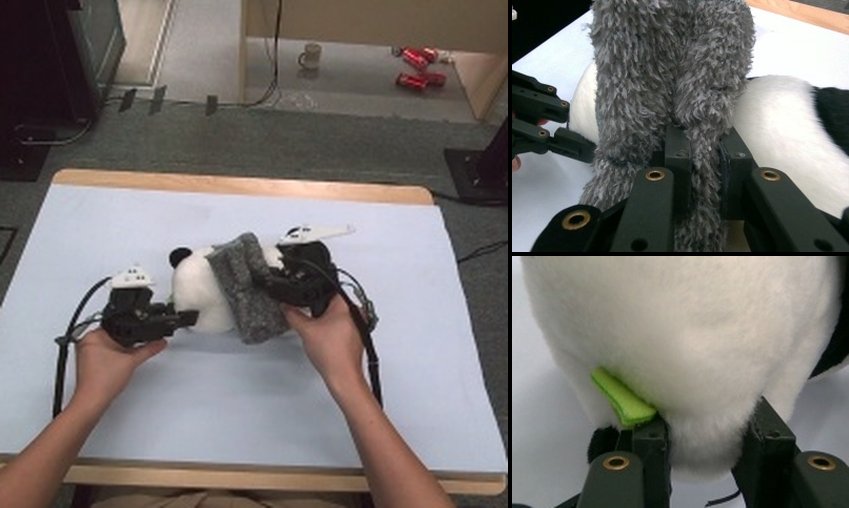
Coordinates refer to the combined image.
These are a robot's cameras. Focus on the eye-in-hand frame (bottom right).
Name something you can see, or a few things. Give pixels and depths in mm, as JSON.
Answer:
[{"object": "green tag", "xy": [621, 399], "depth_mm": 86}]

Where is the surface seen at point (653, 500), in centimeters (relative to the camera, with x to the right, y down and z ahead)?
(-0.7, 3.1, 7.9)

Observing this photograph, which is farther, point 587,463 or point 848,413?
point 848,413

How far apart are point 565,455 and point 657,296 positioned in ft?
0.311

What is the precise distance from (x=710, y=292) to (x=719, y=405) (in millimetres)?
33

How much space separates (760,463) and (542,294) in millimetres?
70

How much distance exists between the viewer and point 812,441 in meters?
0.208

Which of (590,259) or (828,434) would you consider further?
(828,434)

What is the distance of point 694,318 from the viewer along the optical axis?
92mm

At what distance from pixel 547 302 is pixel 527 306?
125 mm

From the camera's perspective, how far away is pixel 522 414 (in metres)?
0.150

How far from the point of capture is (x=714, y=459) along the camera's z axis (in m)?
0.091

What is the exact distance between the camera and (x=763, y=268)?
98 mm

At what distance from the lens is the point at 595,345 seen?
85 millimetres

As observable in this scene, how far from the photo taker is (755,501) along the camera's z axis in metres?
0.080

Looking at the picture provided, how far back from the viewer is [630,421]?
0.276ft

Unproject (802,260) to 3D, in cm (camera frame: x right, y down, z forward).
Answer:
(4.1, -4.1, 10.8)

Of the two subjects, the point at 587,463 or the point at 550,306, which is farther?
the point at 587,463
